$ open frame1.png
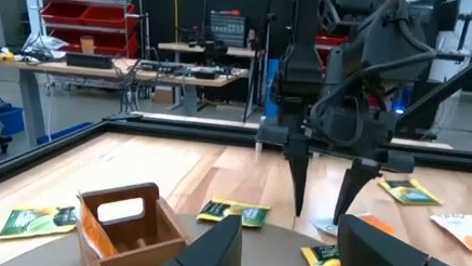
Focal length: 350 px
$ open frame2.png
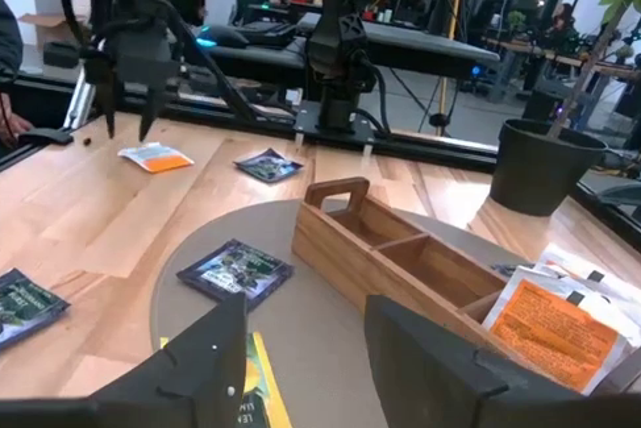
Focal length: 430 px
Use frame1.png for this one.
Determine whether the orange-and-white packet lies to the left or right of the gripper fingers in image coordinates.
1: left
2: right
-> 2
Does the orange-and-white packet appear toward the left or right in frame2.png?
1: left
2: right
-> 2
